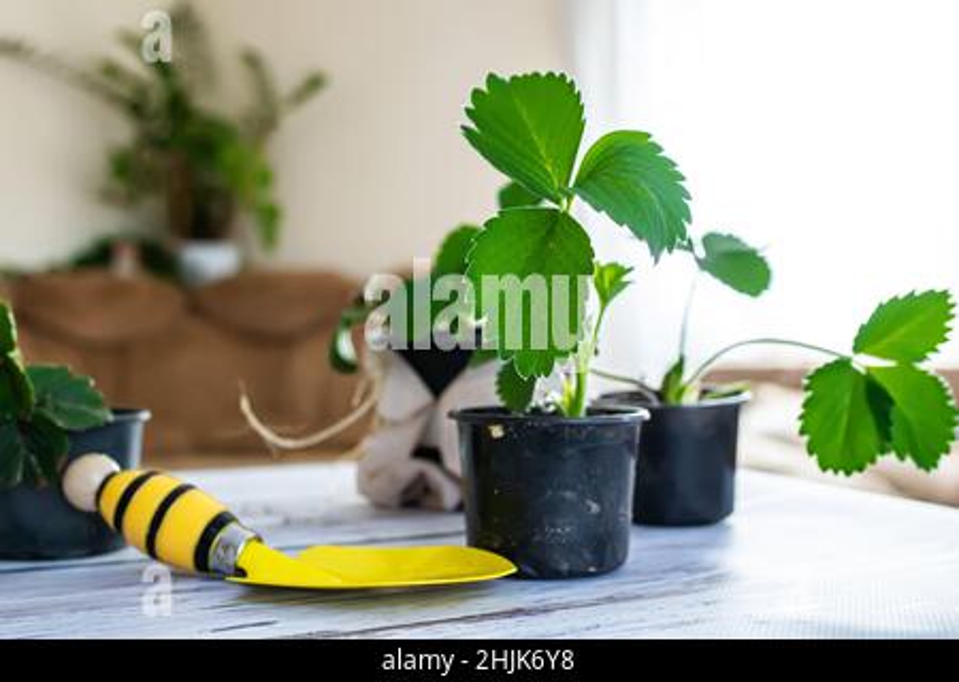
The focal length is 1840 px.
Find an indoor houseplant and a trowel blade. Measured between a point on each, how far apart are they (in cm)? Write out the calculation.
Indoor houseplant: at (555, 329), depth: about 84.5 cm
Trowel blade: at (369, 567), depth: about 90.9 cm
Offset across the image: about 14.8 cm
Depth offset = 90.9 - 84.5 = 6.4 cm
Straight-line distance = sqrt(offset across the image^2 + depth offset^2) = sqrt(14.8^2 + 6.4^2) = 16.1 cm
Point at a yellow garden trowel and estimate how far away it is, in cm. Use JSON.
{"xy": [239, 548], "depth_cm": 91.1}
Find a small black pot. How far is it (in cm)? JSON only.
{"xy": [550, 486], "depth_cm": 92.4}
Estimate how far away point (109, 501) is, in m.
0.947
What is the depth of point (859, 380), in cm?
96.3
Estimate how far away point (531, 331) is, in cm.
84.7
